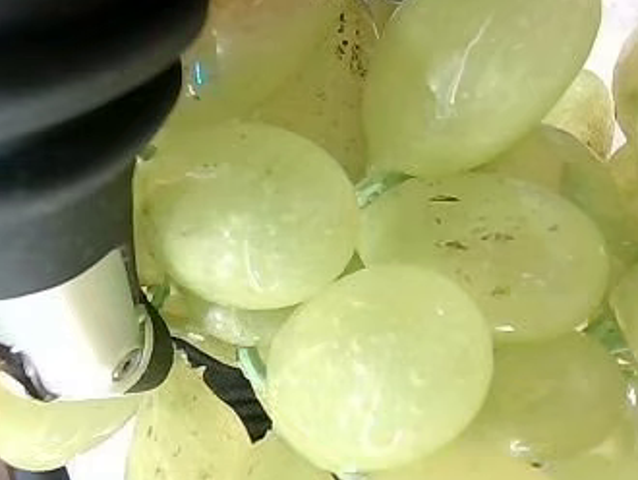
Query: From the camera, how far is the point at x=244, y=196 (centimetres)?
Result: about 8.5 cm
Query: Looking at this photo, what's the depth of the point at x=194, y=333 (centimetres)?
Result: about 10.4 cm
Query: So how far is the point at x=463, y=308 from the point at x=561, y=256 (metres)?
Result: about 0.020 m
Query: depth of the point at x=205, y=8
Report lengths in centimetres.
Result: about 6.6 cm
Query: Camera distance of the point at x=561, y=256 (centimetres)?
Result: about 9.3 cm
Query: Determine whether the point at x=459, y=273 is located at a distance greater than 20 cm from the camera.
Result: no
